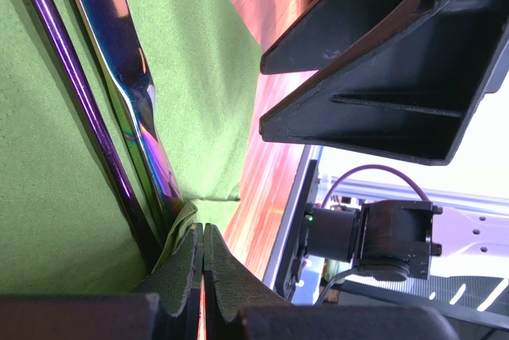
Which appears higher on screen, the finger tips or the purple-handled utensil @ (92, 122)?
The purple-handled utensil @ (92, 122) is higher in the shot.
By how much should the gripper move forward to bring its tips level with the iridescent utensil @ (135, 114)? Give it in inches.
0.2 inches along the approach axis.
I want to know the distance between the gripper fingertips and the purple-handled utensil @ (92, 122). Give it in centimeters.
I estimate 7.2 centimeters.
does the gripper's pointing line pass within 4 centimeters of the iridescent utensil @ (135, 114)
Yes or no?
no
